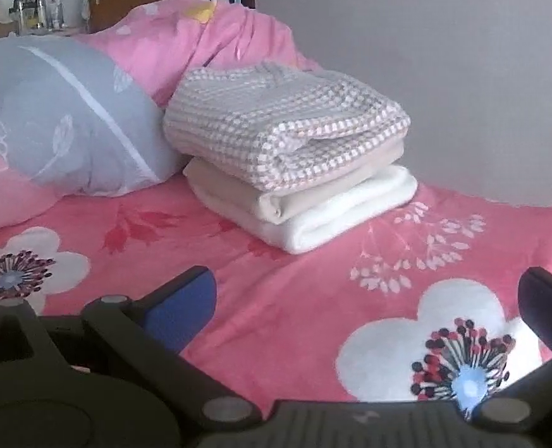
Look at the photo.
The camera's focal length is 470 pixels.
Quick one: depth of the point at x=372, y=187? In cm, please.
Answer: 61.2 centimetres
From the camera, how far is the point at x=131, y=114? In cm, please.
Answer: 70.5 centimetres
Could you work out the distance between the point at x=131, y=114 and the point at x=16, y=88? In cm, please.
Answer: 19.4 centimetres
